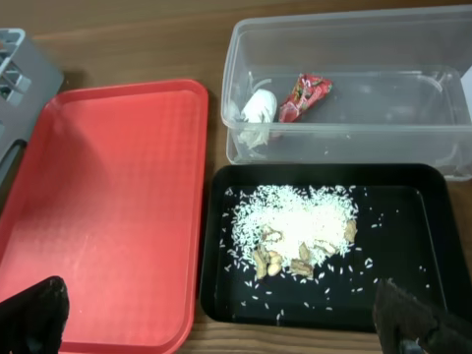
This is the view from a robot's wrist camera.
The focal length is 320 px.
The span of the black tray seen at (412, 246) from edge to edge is 18.6 centimeters.
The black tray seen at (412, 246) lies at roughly 36.3 centimeters from the camera.
